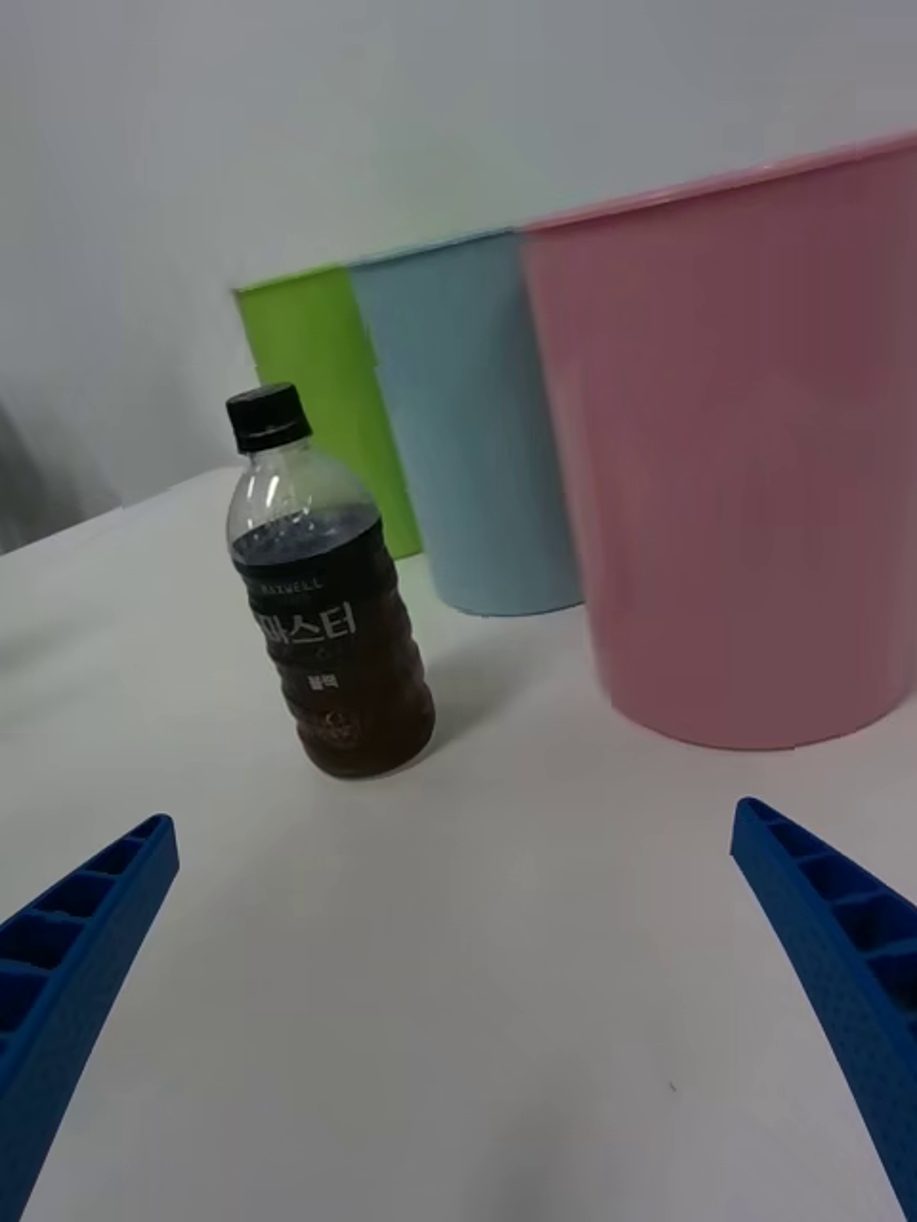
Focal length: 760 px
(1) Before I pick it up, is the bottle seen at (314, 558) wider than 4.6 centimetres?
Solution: yes
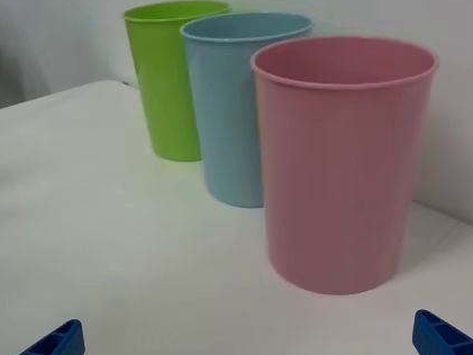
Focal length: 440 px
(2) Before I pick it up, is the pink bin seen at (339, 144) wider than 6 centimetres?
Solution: yes
